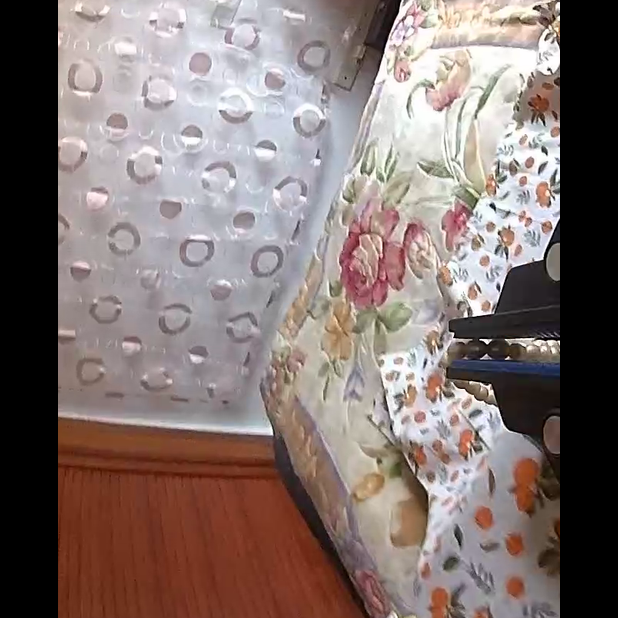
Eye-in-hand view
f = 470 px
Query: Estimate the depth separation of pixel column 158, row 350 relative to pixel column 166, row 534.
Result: about 43.5 inches
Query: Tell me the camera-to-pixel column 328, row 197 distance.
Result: about 82.9 inches
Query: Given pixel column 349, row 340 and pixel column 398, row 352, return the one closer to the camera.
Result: pixel column 398, row 352
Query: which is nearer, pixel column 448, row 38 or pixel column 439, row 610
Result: pixel column 439, row 610
